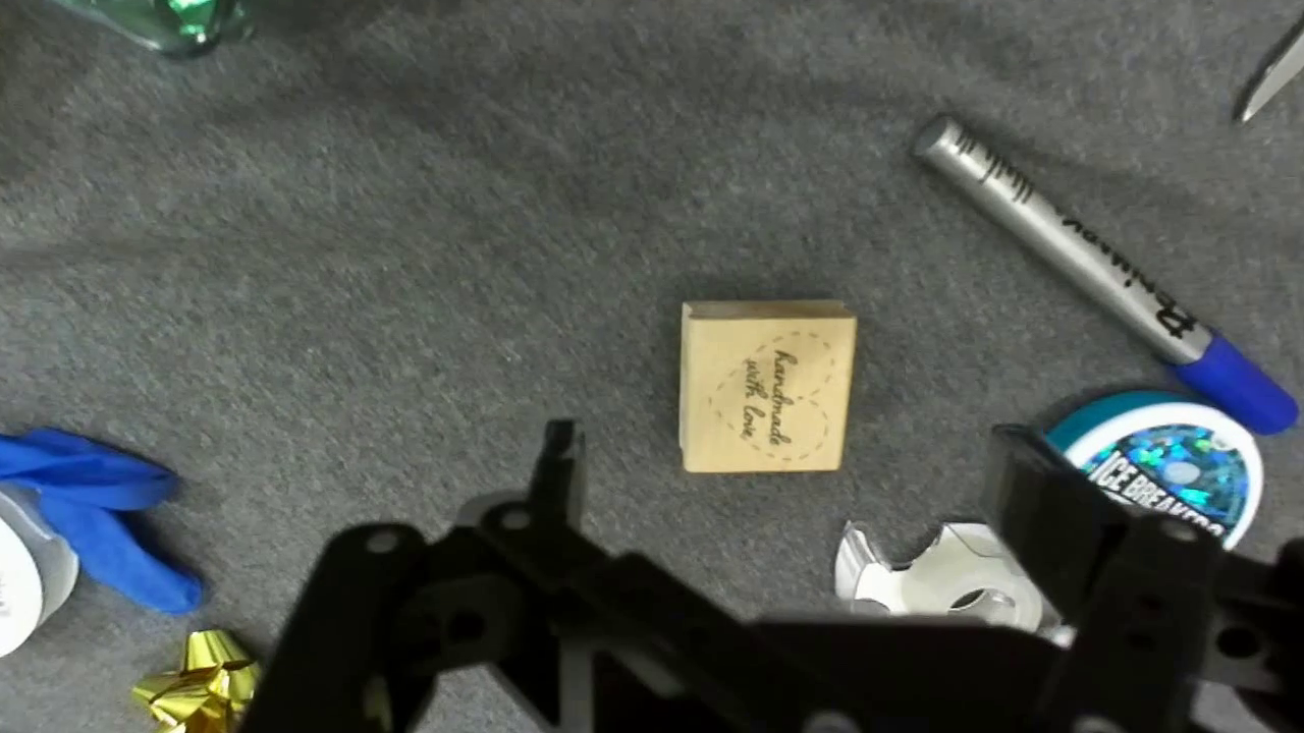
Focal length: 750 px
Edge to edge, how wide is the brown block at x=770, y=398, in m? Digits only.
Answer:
0.05
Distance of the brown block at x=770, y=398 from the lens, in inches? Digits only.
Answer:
9
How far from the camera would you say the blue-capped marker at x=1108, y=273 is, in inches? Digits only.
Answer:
9
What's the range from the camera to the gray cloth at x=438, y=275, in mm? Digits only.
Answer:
237
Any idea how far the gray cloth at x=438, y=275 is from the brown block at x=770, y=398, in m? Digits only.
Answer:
0.11
